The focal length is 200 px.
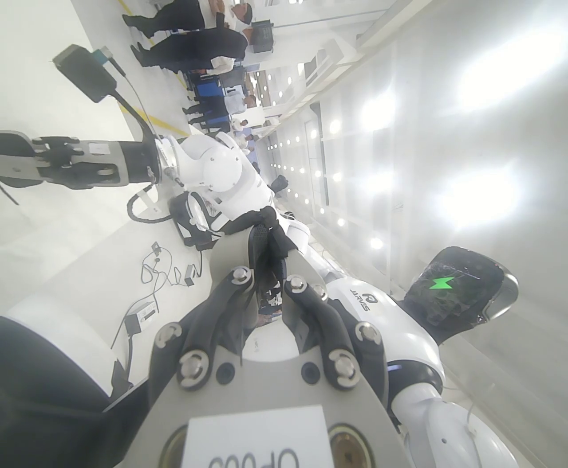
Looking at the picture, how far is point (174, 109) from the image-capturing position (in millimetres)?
3739

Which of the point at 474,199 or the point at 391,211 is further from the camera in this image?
the point at 391,211

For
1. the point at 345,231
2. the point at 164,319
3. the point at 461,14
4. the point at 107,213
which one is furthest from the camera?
the point at 345,231

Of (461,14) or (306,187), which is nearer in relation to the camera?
(461,14)

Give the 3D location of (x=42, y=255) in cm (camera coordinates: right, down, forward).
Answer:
(-35.4, 3.5, 30.4)

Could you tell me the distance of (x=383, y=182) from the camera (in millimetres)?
4793

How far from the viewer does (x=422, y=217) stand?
4.149 metres

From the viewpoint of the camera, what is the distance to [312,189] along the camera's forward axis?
291.33 inches

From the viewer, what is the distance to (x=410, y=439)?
34.2cm

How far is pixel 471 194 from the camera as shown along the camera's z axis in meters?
3.376

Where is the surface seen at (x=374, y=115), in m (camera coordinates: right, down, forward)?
(2.379, -2.747, 4.653)

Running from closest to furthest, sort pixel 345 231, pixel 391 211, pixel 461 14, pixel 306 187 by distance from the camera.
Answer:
pixel 461 14
pixel 391 211
pixel 345 231
pixel 306 187

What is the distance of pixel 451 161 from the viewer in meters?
3.534

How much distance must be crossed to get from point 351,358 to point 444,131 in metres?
4.969

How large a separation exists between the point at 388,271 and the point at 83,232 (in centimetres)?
600.0

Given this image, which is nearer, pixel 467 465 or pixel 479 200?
pixel 467 465

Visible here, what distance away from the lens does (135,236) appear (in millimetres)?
1648

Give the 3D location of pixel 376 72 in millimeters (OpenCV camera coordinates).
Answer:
(2315, -3565, 4411)

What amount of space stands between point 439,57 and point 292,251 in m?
5.323

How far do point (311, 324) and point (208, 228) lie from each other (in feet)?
8.849

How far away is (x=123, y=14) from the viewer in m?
2.528

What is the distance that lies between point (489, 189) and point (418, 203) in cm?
108.4

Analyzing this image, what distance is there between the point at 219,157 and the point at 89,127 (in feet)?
1.373
